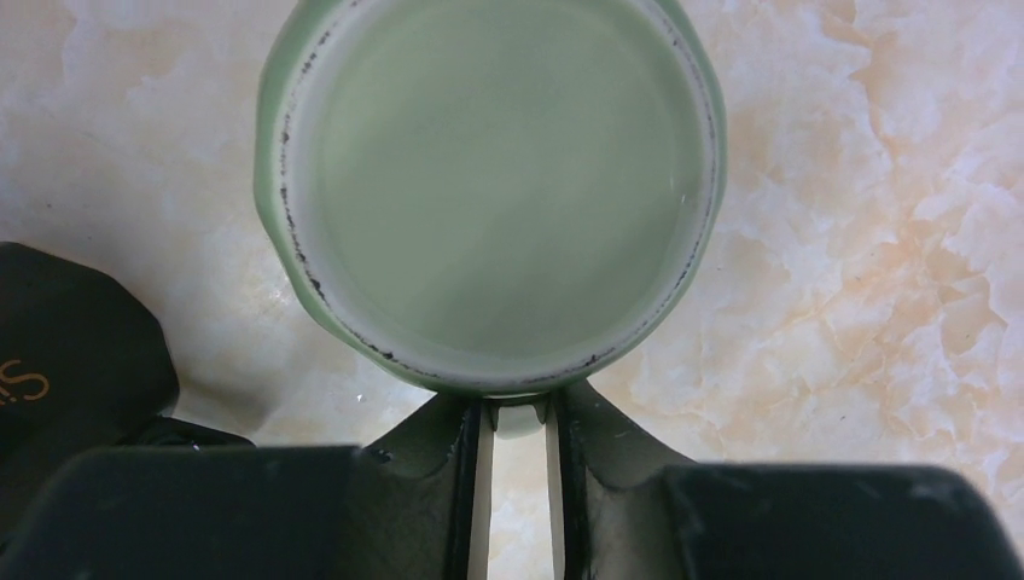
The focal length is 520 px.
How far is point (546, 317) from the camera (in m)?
0.10
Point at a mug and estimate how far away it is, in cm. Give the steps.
Pixel: (492, 132)
Edges: (256, 198), (720, 198)
Size in pixels = 720 − 256 = 464 px
Physical size ≈ 8.0 cm
Distance from the camera = focal length × physical size ÷ size in pixels = 520 × 8.0 ÷ 464 = 9.0 cm
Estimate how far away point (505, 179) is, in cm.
9.0
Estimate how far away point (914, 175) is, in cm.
19.5
